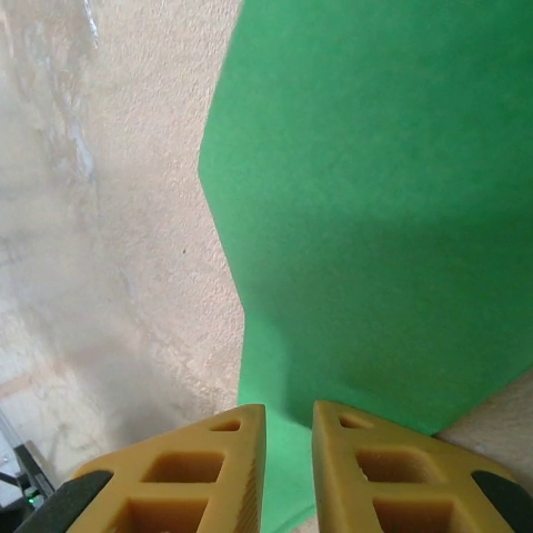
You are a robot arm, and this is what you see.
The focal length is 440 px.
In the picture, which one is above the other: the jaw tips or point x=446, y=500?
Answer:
the jaw tips
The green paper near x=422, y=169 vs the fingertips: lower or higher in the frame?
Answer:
higher
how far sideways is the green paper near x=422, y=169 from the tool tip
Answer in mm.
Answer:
18 mm right
